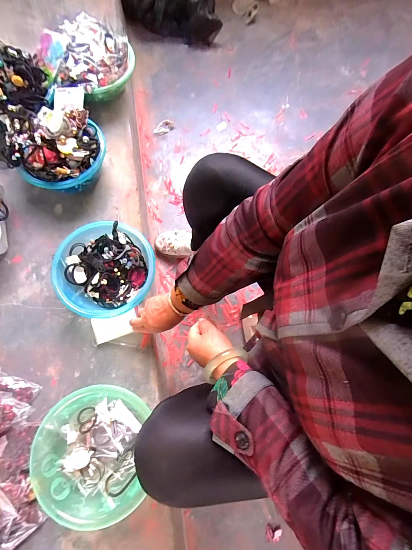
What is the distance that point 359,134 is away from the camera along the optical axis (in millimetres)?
212

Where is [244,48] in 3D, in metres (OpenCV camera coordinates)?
(0.164, -0.985, 1.177)

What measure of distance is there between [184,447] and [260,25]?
5.399 feet

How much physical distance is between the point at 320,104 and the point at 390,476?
1.312m

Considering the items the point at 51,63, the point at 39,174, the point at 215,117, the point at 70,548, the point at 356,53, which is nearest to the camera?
the point at 70,548

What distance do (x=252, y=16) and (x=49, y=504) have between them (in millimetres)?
1827

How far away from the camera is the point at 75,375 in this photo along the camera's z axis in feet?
1.818

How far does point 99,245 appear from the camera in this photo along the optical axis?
2.046 ft

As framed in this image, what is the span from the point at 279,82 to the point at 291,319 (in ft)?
4.105

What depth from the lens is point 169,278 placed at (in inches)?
32.82

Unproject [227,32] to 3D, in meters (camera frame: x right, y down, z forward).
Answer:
(0.087, -1.028, 1.150)

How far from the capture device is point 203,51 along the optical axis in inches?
44.67

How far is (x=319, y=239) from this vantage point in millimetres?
227

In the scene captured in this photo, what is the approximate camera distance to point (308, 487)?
241 mm

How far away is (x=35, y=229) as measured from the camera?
0.678 meters

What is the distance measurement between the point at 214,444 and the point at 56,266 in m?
0.502

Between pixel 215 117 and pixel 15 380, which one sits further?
pixel 215 117

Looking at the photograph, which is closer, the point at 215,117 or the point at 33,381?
the point at 33,381

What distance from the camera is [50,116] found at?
619 millimetres

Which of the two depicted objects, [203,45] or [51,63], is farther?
[203,45]

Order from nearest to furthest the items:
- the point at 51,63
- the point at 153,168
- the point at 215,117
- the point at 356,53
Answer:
1. the point at 51,63
2. the point at 153,168
3. the point at 215,117
4. the point at 356,53

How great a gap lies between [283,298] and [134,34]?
1389 mm

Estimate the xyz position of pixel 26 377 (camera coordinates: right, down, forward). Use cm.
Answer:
(-40.8, 23.4, 54.3)
